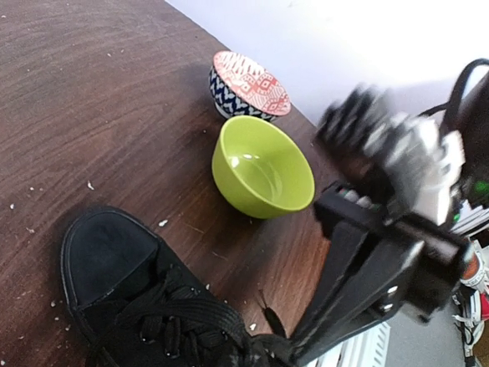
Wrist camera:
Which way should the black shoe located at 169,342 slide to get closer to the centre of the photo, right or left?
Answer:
right
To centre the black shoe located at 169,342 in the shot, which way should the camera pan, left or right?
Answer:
left
